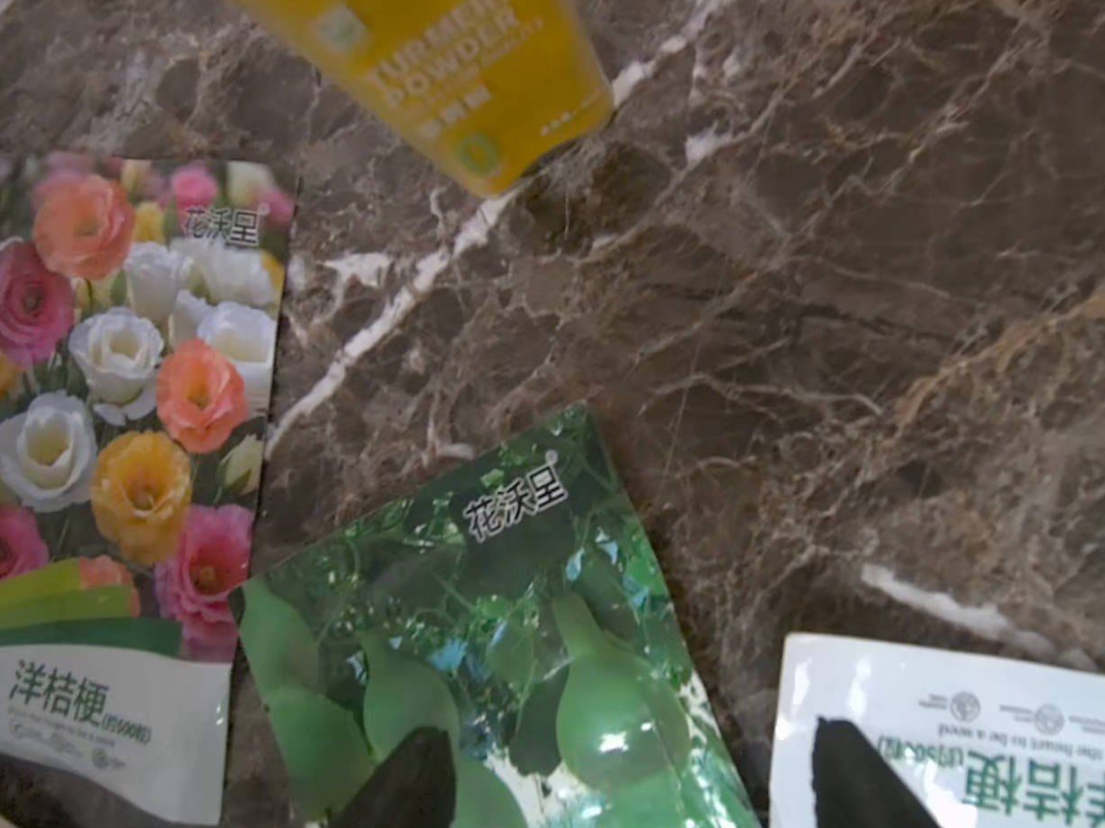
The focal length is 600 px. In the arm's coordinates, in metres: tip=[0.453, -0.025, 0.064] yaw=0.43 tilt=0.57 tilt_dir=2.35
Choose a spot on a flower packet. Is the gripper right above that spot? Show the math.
Flower packet: pixel (91, 549)
Going straight down, the gripper lands at: (674, 661)
Gap right in the image ~ -0.178 m
Gap up in the image ~ 0.017 m
Image right, in the arm's axes = (cos(yaw), sin(yaw)) = (cos(0.43), sin(0.43)) = (0.909, 0.417)
Image up, in the arm's axes = (-sin(yaw), cos(yaw)) = (-0.417, 0.909)
Move = gap right * image right + gap up * image up = -0.178 * (0.909, 0.417) + 0.017 * (-0.417, 0.909) = (-0.169, -0.059) m
New position = tip + move = (0.453, -0.025) + (-0.169, -0.059) = (0.284, -0.084) m
Distance to move = sqrt((-0.169)**2 + (-0.059)**2) = 0.179 m
Lined up (within 0.02 m)? 0.179 >= 0.02, so no
